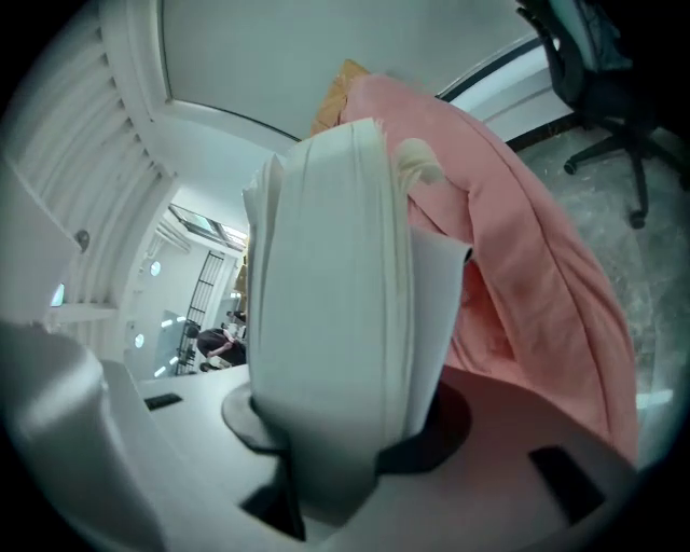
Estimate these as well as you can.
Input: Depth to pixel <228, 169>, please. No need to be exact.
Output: About 133 centimeters.
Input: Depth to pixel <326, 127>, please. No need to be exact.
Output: About 78 centimeters.
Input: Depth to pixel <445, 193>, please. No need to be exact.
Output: About 22 centimeters.
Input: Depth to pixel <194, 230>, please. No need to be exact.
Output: About 409 centimeters.
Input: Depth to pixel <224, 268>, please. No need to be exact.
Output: About 520 centimeters.
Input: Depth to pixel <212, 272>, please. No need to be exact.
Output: About 498 centimeters.
